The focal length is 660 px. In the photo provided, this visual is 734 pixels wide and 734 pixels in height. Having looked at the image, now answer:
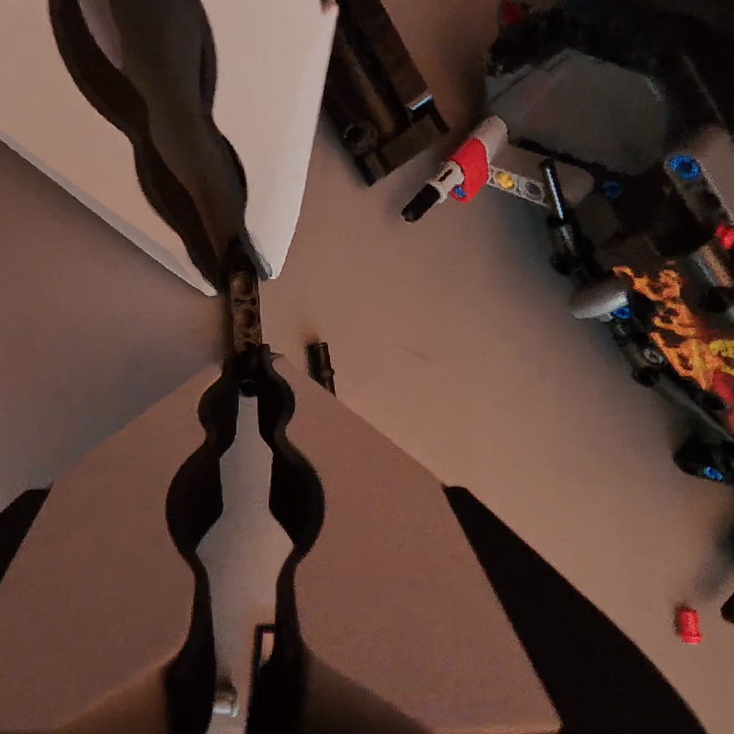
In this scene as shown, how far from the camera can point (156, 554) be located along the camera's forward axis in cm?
7.8

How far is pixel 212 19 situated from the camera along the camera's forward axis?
4.23 inches

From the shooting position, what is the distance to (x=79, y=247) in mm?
152

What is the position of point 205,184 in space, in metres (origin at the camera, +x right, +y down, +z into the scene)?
(-0.042, -0.045, 0.164)

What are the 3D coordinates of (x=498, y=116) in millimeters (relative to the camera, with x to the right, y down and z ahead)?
(30, -61, 179)

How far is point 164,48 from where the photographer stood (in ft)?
0.53

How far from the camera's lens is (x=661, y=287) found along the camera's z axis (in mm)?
151

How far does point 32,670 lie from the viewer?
0.06 metres

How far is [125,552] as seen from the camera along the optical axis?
77 mm

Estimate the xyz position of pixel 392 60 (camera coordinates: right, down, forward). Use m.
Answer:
(0.003, -0.073, 0.172)

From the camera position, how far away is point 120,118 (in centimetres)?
11.6

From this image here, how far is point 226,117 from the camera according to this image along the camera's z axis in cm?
11.9
